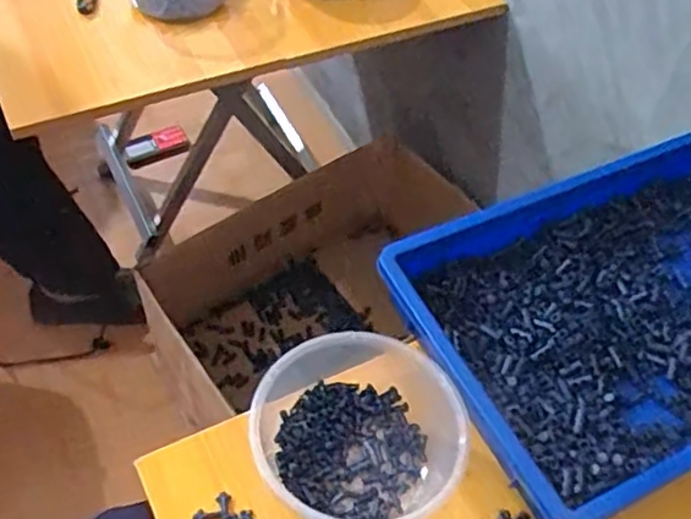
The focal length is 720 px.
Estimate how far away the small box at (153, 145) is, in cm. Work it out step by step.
Edge pixels: (124, 158), (187, 135)
True size ≈ 12.9 cm
Size in the image = √((187 − 124)² + (158 − 135)²) = 67 px
Distance from the camera = focal length × true size / size in the image = 720 × 12.9 / 67 = 138.6 cm
